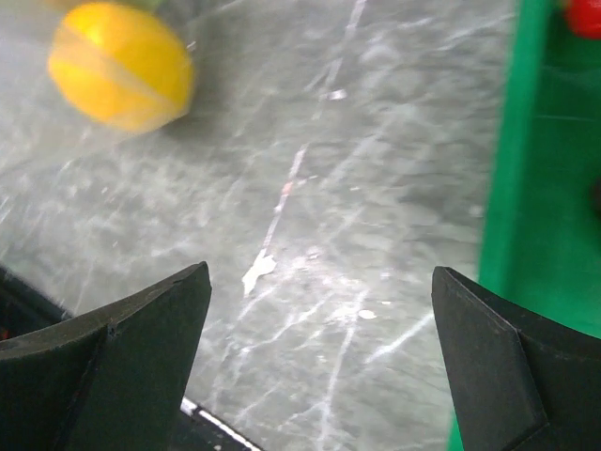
Input: How far is the green tray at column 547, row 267 displaced sideways from the gripper fingers? Use cm. Reply in plain English.
Output: The lateral move that lines the hand up with the green tray is 12.3 centimeters to the right.
Input: Is the yellow fruit located at the right of the gripper, in this picture?
Output: Nope
Input: Determine if the end effector, advanced 20 centimeters along its pointing direction, would still be short of the yellow fruit.
Output: Nope
